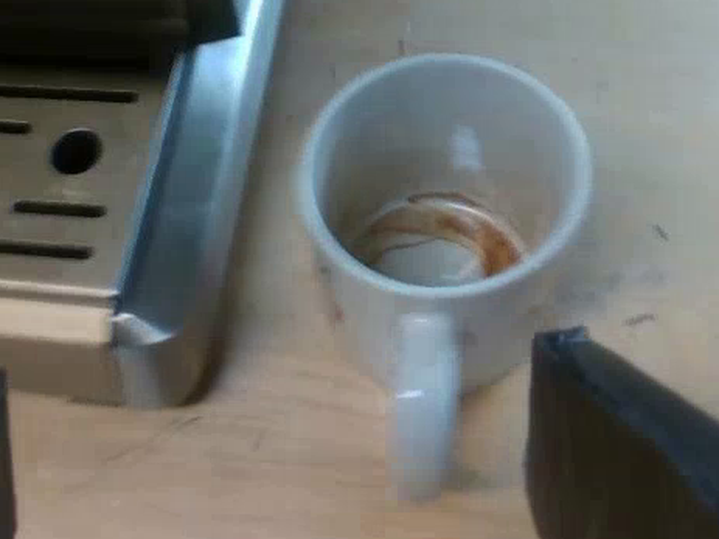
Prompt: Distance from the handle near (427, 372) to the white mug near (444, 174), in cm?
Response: roughly 10.2 centimeters

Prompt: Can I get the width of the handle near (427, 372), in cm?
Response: Looks like 1.8 centimeters.

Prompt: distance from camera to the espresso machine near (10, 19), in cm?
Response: About 37.2 centimeters.

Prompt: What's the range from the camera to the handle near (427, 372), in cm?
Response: 25.8 centimeters from the camera.

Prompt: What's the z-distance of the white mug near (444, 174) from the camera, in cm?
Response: Maybe 34.1 centimeters.

